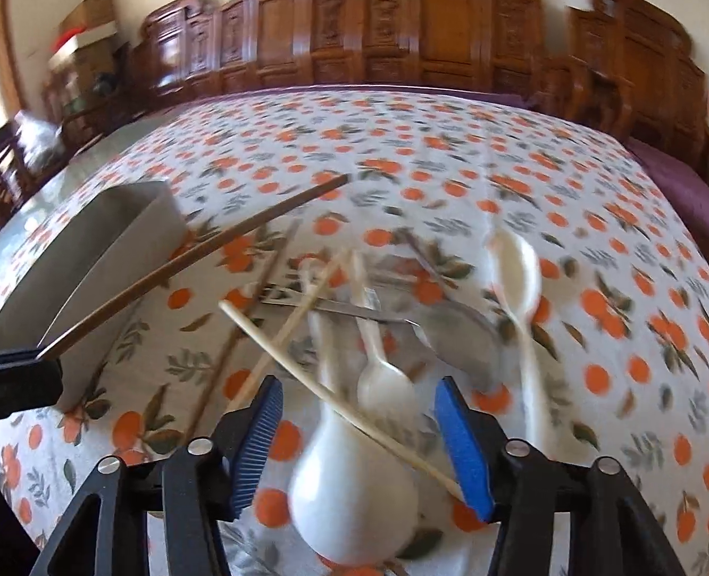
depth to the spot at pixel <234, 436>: 8.4 centimetres
